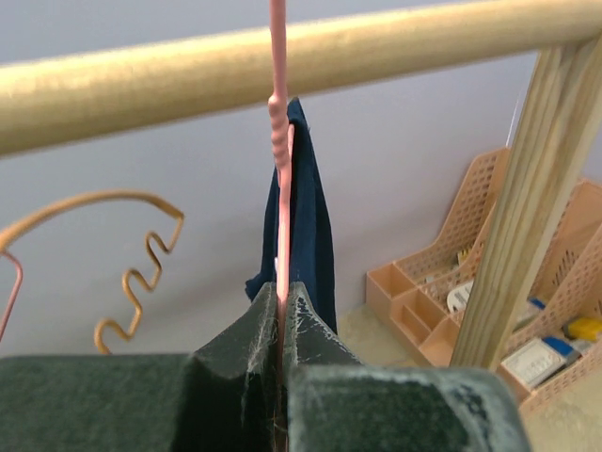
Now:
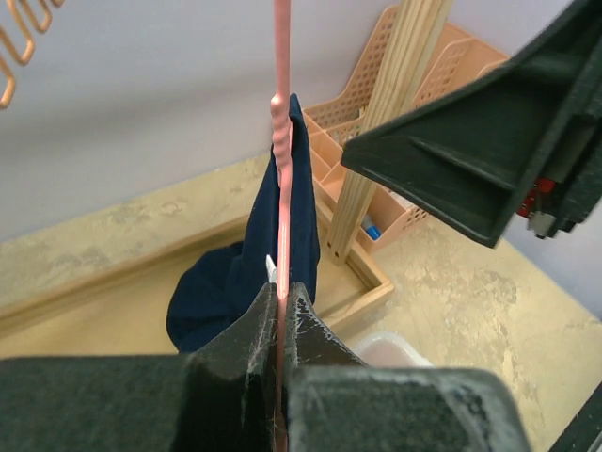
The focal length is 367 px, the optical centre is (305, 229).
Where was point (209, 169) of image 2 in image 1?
hidden
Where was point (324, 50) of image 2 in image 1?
[413, 205]
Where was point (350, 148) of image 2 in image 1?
moved
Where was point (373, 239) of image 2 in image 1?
hidden
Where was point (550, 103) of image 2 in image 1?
moved
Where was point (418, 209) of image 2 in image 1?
[547, 388]
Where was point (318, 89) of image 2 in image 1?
[410, 240]
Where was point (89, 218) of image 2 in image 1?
hidden
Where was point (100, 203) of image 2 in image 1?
hidden
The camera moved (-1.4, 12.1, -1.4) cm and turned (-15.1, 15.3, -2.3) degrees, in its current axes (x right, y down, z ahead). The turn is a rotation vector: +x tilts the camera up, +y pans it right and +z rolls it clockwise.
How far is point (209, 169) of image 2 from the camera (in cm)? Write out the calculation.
Same point in image 1: hidden, so can't triangulate
Depth ≈ 74.2 cm
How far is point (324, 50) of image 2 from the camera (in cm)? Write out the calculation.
Same point in image 1: (413, 205)
Lens distortion: small
With the camera's turn undone = (413, 205) rotated by (15.1, -15.3, 2.3) degrees = (317, 109)
Shift in y = 109 - 50 = 59 px
Pixels from centre = 109 - 229 = -120 px
Depth = (focal length · move down - pixels from centre · move ahead) / shift = (367 · 12.1 - (-120) · (-1.4)) / 59 = (4440.7 - 168) / 59 = 4272.7 / 59 = 72.4 cm
